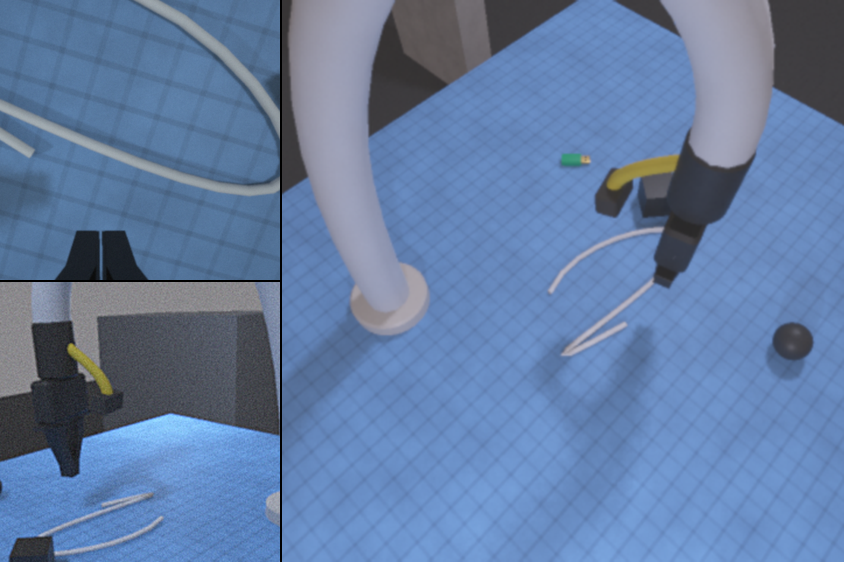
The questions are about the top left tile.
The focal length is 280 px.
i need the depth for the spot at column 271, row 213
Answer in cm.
18.9 centimeters
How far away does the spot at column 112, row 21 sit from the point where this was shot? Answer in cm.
14.8 centimeters
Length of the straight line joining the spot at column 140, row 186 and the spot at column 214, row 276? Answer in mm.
77 millimeters
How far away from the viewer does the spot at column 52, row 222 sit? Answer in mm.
171 millimeters
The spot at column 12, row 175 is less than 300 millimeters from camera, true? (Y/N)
Y
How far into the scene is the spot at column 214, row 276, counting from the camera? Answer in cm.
19.4 centimeters
